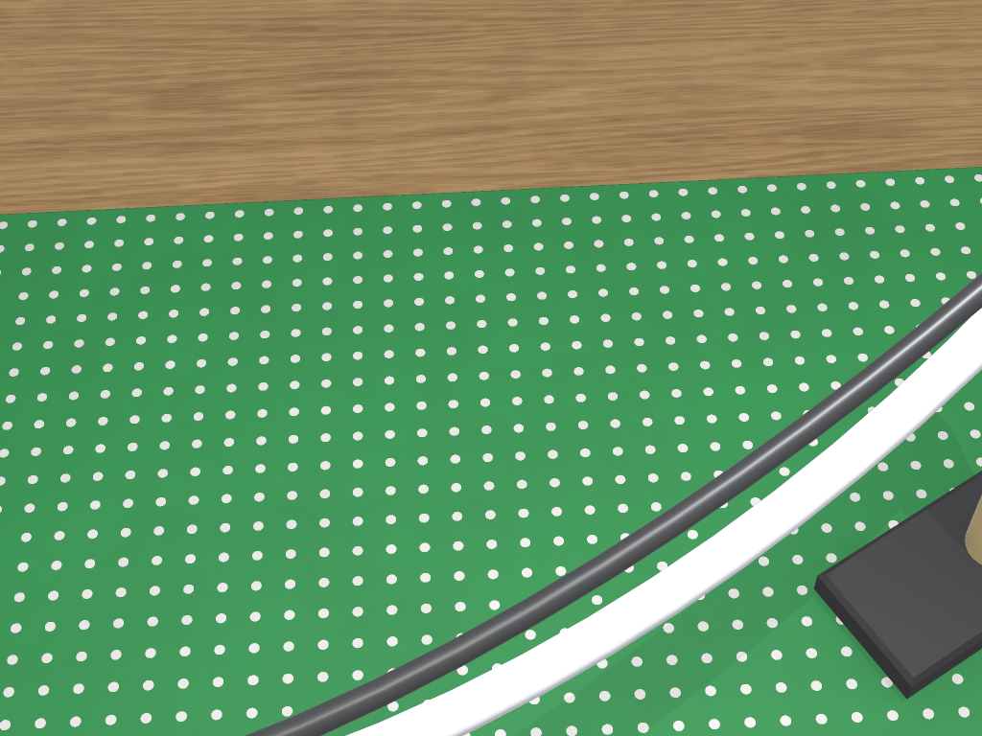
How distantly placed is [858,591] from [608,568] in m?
0.227

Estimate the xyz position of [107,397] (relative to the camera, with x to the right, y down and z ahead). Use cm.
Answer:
(-15.7, 1.2, 74.3)

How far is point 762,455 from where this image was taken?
480 mm

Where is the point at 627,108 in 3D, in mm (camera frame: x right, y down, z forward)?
(132, -251, 1750)

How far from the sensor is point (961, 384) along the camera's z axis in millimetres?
511

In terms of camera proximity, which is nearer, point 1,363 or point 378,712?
point 378,712

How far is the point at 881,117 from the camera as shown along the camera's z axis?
68.33 inches

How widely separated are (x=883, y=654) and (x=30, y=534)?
0.330 meters

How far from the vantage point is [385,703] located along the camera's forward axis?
447 millimetres

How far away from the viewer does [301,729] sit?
43.4 centimetres

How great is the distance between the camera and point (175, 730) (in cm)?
66.3

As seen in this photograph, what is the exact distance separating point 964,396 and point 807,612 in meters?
0.120

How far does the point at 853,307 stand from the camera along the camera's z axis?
75.8 cm

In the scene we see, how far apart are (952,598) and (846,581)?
0.128ft

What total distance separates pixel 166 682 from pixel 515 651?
130mm

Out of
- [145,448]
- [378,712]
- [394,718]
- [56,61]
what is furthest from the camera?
[56,61]

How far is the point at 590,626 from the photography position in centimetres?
50.4

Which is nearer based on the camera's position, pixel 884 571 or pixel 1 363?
pixel 884 571

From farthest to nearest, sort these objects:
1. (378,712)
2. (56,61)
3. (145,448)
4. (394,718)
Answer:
1. (56,61)
2. (145,448)
3. (378,712)
4. (394,718)

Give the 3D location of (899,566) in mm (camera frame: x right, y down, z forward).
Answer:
(152, 74, 675)

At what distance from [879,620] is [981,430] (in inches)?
4.14

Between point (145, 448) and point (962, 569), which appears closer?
point (962, 569)

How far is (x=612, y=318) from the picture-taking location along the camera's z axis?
0.758 m
